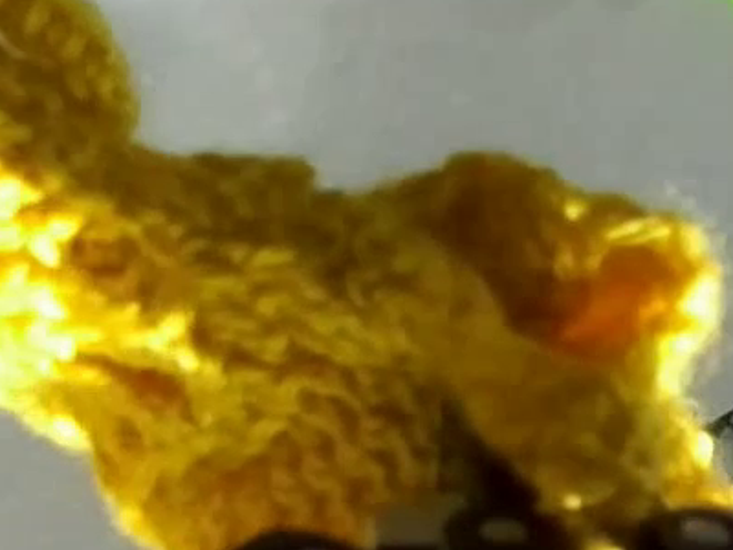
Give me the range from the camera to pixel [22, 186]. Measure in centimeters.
approx. 14.9 cm
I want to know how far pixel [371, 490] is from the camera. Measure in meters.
approx. 0.143 m
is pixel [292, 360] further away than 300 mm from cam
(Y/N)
N
